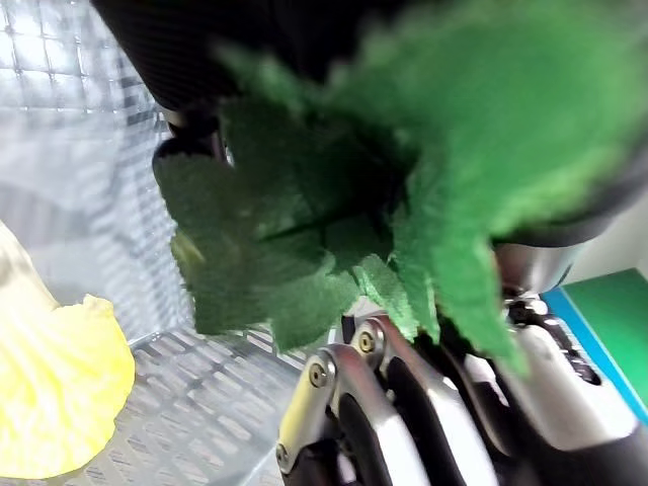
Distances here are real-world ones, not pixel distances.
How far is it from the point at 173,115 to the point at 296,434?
9.8 centimetres

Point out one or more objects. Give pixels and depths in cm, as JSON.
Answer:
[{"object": "green leaves", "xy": [335, 223], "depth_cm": 7.7}]

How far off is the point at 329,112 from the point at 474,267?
48mm

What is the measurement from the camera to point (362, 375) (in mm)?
89

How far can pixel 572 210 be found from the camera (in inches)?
2.74

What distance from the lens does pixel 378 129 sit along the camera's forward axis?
6.4 cm

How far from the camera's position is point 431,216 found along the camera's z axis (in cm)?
6.9

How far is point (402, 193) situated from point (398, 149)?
10mm

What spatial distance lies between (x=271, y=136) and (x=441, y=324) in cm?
6.9

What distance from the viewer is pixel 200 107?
0.069 meters

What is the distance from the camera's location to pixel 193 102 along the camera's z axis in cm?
7.0

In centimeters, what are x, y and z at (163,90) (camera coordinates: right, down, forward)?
(-3.9, -3.8, 7.2)

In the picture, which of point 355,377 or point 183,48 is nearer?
point 183,48

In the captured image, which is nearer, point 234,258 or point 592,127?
point 592,127

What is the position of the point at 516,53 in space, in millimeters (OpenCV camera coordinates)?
(30, -32, 49)

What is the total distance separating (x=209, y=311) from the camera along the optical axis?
9.1 centimetres

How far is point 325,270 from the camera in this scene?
3.35 inches
